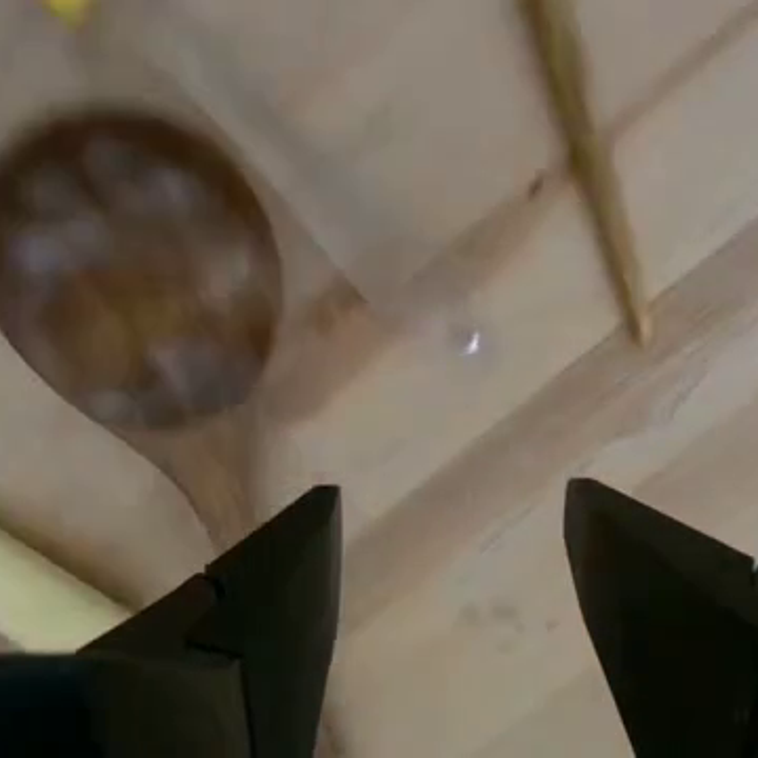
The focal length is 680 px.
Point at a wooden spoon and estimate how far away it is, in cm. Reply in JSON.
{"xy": [123, 245], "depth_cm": 14.6}
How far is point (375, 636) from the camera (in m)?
0.198
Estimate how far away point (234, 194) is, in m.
0.147
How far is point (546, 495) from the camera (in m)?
0.190
